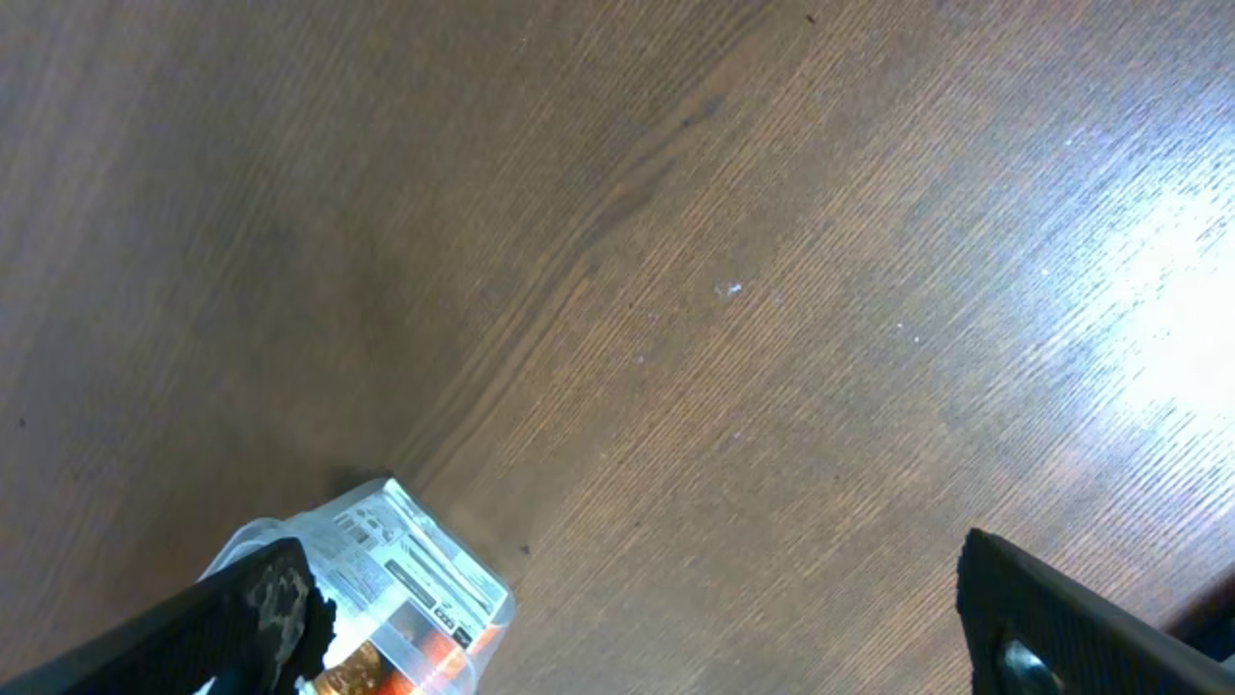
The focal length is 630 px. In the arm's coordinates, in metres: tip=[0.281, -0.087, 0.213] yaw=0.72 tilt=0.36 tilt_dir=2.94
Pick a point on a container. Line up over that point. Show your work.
Container: at (417, 595)
Going straight down, the gripper lands at: (712, 353)
Offset right in the image ≈ -0.131 m
Offset up in the image ≈ -0.115 m
Image right, in the arm's axes = (cos(yaw), sin(yaw)) = (cos(0.72), sin(0.72)) = (0.752, 0.659)
Image up, in the arm's axes = (-sin(yaw), cos(yaw)) = (-0.659, 0.752)
Move = offset right × image right + offset up × image up = -0.131 × (0.752, 0.659) + (-0.115) × (-0.659, 0.752) = (-0.023, -0.173) m
Target = tip + move = (0.281, -0.087) + (-0.023, -0.173) = (0.258, -0.260) m
Distance to move = √((-0.023)² + (-0.173)²) = 0.175 m
Lined up before moving (within 0.02 m)? 0.175 ≥ 0.02, so no
